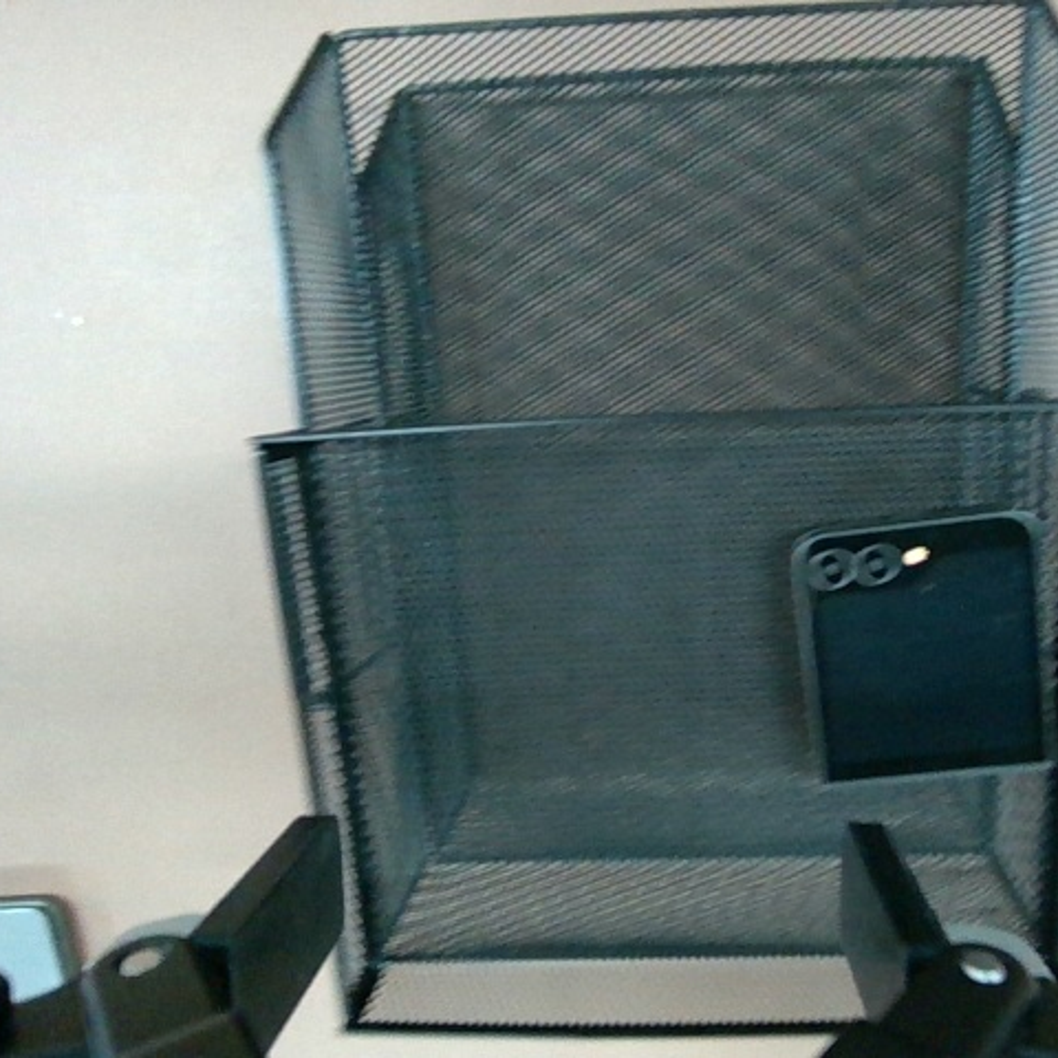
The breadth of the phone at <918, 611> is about 7.0 cm.
